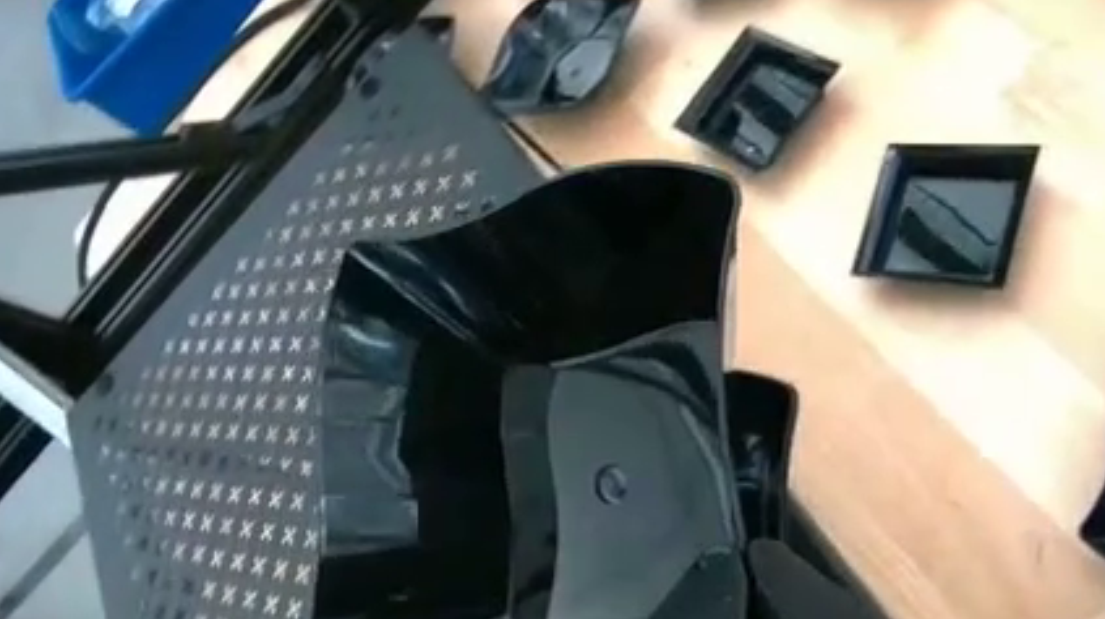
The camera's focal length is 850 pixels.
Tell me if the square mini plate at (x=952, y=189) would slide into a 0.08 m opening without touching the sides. Yes
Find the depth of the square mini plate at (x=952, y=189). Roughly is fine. The square mini plate at (x=952, y=189) sits 35 cm from the camera.
